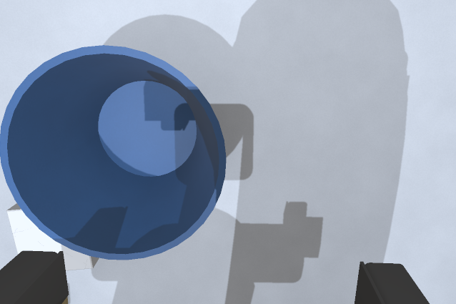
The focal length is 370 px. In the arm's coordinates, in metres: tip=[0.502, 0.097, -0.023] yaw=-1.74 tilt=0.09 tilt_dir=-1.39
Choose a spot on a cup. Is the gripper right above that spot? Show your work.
Cup: at (112, 152)
Where the gripper would land: (213, 204)
Offset right in the image ≈ -0.063 m
Offset up in the image ≈ 0.005 m
Image right, in the arm's axes = (cos(yaw), sin(yaw)) = (cos(-1.74), sin(-1.74)) = (-0.168, -0.986)
Image up, in the arm's axes = (-sin(yaw), cos(yaw)) = (0.986, -0.168)
Move = offset right · image right + offset up · image up = -0.063 · (-0.168, -0.986) + 0.005 · (0.986, -0.168) = (0.016, 0.061) m
New position = tip + move = (0.502, 0.097) + (0.016, 0.061) = (0.518, 0.158) m
Distance to move = √(0.016² + 0.061²) = 0.063 m
Lined up (within 0.02 m)? 0.063 ≥ 0.02, so no
